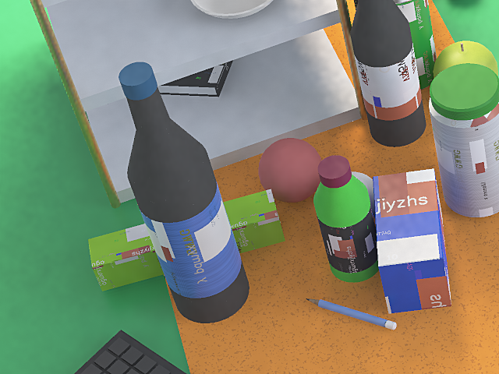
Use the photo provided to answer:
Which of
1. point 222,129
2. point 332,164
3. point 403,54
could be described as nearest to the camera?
point 332,164

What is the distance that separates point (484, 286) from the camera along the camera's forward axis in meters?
1.457

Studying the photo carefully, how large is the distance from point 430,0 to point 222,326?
0.500m

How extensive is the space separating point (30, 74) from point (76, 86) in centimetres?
29.0

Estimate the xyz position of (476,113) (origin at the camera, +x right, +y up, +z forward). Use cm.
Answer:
(21.0, 6.8, 141.0)

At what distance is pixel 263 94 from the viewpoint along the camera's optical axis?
167.8 centimetres

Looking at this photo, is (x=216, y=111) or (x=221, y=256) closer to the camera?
(x=221, y=256)

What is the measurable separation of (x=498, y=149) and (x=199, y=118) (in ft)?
1.208

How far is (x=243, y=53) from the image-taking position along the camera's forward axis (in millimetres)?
1541

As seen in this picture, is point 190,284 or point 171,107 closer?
point 190,284

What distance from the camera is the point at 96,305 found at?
5.059 feet

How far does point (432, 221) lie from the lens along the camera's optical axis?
56.25 inches

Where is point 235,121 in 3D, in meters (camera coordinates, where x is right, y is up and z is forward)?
(-0.016, 0.071, 1.657)

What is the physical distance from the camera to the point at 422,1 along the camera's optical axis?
5.171 ft

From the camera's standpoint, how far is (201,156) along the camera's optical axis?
137.4cm

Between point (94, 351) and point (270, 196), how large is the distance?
234mm

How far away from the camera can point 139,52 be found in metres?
1.553
